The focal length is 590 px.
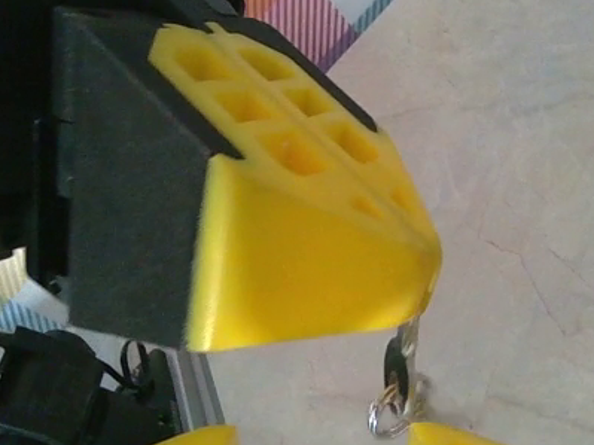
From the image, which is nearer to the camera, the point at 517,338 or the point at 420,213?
the point at 420,213

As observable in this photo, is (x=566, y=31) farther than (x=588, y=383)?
Yes

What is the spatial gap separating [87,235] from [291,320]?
0.04 m

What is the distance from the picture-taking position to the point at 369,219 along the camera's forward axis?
0.09 m

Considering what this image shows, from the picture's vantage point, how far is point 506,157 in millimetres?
388

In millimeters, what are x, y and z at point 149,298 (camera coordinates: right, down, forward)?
(-25, 13, 101)

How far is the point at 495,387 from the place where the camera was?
304 millimetres

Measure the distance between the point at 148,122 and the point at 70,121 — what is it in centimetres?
2.4

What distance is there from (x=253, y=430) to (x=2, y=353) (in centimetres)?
17.8

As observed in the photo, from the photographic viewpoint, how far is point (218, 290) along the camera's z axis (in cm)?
9.1

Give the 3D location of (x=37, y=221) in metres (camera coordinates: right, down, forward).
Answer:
(-0.054, 0.000, 0.123)

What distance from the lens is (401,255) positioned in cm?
9.3

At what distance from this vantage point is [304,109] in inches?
4.64

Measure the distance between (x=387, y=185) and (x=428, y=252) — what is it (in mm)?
16

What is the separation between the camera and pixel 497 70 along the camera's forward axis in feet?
1.45

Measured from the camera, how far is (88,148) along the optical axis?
0.10 m

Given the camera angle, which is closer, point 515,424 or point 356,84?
point 515,424
